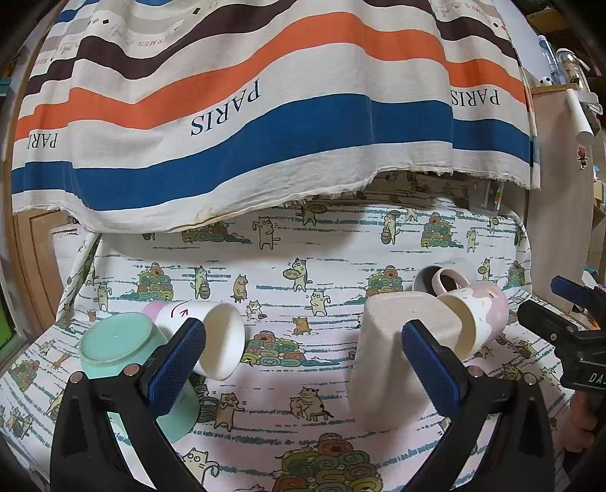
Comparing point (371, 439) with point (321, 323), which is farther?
point (321, 323)

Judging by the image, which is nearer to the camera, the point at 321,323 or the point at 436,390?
the point at 436,390

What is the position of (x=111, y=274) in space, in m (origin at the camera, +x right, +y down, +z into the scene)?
(-0.345, 0.038, 0.317)

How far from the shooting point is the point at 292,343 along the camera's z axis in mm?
268

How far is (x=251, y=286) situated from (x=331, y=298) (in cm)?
12.7

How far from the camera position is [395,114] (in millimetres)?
280

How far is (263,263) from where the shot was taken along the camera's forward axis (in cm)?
35.7

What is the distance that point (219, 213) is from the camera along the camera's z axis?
0.25 metres

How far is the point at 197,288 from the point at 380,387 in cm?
31.0

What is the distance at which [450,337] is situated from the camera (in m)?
0.12

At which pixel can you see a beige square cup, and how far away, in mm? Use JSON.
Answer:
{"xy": [394, 360], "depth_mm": 125}

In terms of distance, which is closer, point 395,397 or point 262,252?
point 395,397

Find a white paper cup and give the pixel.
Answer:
[210,342]

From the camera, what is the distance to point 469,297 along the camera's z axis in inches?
7.79

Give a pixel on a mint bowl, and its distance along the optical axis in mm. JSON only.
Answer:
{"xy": [125, 360], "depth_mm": 106}

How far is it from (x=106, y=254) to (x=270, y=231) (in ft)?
0.99

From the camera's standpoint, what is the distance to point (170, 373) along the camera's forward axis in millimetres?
72

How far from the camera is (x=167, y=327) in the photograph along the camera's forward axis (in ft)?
0.61

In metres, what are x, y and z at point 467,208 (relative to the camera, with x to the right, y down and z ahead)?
(0.374, -0.101, 0.424)

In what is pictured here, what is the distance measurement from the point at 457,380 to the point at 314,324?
0.26 m
